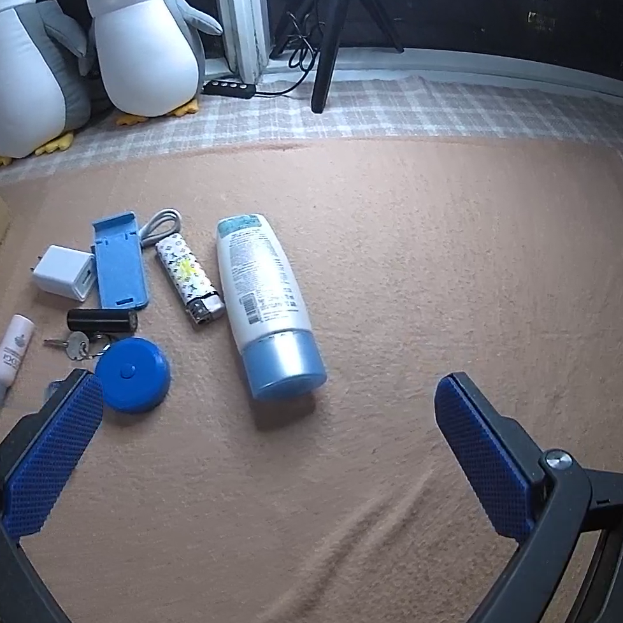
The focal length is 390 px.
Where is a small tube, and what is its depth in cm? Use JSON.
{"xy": [10, 358], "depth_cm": 23.2}
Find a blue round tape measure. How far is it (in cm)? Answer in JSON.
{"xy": [133, 376], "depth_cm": 22.2}
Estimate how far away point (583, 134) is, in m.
0.376
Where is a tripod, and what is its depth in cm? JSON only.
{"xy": [330, 27], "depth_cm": 36.6}
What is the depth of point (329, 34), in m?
0.370
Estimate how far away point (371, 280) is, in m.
0.267
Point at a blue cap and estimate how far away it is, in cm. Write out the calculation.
Position in the image: (285, 365)
Endpoints: (247, 374), (320, 355)
Apparent size = √((320 − 247)² + (374 − 355)²) = 75 px
Actual size ≈ 4.1 cm
Depth = focal length × actual size ÷ apparent size = 390 × 4.1 ÷ 75 = 21.3 cm
